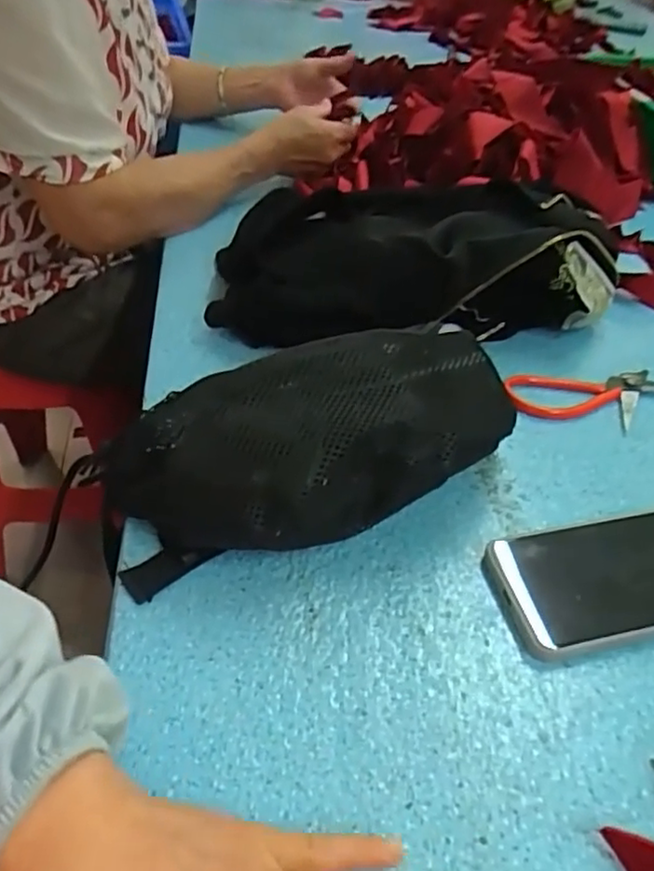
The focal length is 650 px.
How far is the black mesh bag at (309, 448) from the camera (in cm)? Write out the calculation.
Edges: (108, 508), (503, 385)
Real span ≈ 25.5 cm
Span in pixels = √((503 - 108)² + (508 - 385)²) = 414 px
Depth = focal length × real span / span in pixels = 650 × 25.5 / 414 = 40.0 cm
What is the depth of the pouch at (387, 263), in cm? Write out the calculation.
Edges: (215, 269), (616, 258)
Real span ≈ 35.5 cm
Span in pixels = √((616 - 215)² + (269 - 258)²) = 401 px
Depth = focal length × real span / span in pixels = 650 × 35.5 / 401 = 57.5 cm
